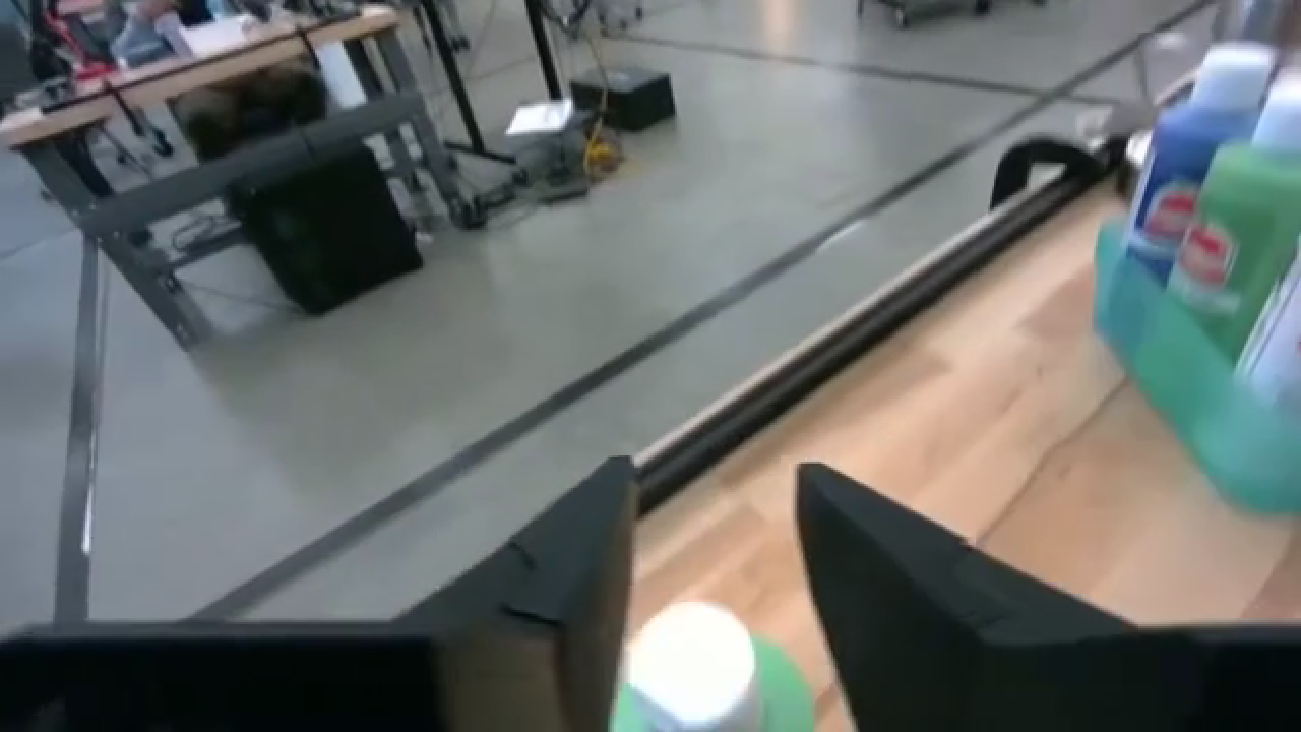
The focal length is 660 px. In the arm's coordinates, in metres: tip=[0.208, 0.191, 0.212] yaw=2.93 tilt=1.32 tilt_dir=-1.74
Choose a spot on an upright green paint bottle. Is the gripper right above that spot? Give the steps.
Upright green paint bottle: at (694, 674)
Going straight down, the gripper lands at: (741, 648)
Gap right in the picture: about -0.010 m
Gap up in the picture: about -0.004 m
Picture right, in the arm's axes = (cos(yaw), sin(yaw)) = (cos(2.93), sin(2.93)) = (-0.978, 0.210)
Picture up, in the arm's axes = (-sin(yaw), cos(yaw)) = (-0.210, -0.978)
Move = gap right * picture right + gap up * picture up = -0.010 * (-0.978, 0.210) + (-0.004) * (-0.210, -0.978) = (0.011, 0.002) m
Target = tip + move = (0.208, 0.191) + (0.011, 0.002) = (0.219, 0.193) m
Distance to move = sqrt(0.011^2 + 0.002^2) = 0.011 m
Lined up (within 0.02 m)? 0.011 < 0.02, so yes
